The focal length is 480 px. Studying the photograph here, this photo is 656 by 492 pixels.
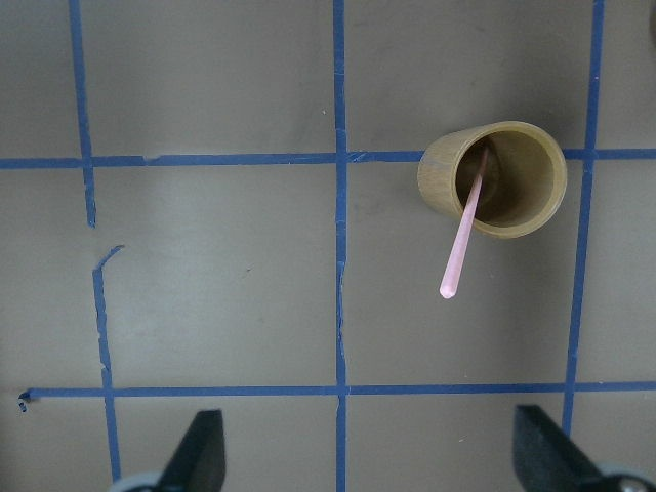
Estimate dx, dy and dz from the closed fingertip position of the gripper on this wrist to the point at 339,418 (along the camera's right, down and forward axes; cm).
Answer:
(-0.2, 12.5, 34.4)

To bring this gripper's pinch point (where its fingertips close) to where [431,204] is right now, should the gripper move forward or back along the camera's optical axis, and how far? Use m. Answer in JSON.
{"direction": "forward", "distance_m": 0.263}

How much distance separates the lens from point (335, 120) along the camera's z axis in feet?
1.482

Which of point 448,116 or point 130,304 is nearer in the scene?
point 448,116

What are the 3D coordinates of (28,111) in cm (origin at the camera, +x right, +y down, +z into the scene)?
(-28.7, -12.8, 45.1)

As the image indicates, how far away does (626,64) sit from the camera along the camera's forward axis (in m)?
0.442

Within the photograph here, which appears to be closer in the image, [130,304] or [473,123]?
[473,123]

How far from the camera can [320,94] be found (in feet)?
1.469

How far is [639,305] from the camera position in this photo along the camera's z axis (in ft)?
1.583

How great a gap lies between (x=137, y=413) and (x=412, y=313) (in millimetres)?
308

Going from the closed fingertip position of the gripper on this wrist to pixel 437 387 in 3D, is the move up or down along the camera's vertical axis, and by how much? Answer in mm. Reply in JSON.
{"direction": "down", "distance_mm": 90}

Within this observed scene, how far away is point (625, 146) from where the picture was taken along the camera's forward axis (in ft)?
1.493

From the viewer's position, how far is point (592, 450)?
0.510 metres

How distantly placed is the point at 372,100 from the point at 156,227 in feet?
0.796

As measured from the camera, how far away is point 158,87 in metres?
0.447

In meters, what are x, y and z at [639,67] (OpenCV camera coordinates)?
(0.289, -0.167, 0.442)

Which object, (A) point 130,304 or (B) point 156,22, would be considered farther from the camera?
(A) point 130,304

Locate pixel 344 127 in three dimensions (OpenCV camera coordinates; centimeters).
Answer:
(1.4, -11.3, 45.3)

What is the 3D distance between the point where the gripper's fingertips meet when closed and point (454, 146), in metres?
0.253

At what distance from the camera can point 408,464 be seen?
0.514 metres

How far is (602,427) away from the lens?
1.659ft

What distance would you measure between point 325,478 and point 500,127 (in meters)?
0.402

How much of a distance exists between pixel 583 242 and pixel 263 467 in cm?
40.6

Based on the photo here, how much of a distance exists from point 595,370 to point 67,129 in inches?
22.84

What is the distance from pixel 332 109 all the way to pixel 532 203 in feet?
0.653
